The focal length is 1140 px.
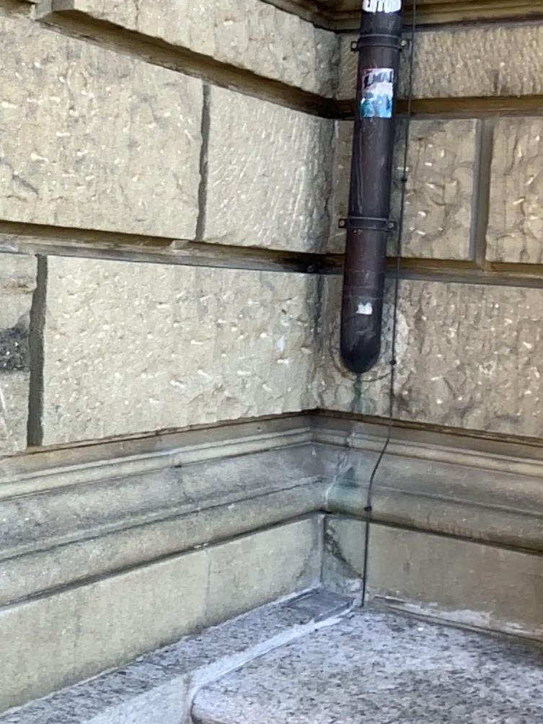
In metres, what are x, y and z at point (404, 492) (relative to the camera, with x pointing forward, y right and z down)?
(3.54, 0.41, 0.40)

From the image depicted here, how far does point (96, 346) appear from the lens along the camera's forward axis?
2840 millimetres

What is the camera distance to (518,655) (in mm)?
3129

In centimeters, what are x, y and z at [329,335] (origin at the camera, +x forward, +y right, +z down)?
(369, 19, -9)

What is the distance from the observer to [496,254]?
11.2 ft

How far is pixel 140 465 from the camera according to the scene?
10.0 feet

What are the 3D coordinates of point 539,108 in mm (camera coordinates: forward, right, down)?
(3318, 799, -751)

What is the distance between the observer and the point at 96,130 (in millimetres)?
2725

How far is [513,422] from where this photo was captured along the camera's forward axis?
3.41 m

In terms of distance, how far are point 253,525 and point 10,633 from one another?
0.96 meters

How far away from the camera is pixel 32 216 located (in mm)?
2536

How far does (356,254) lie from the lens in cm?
358

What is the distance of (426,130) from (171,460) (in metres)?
1.29

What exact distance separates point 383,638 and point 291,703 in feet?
1.42

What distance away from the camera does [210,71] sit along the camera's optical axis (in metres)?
3.12
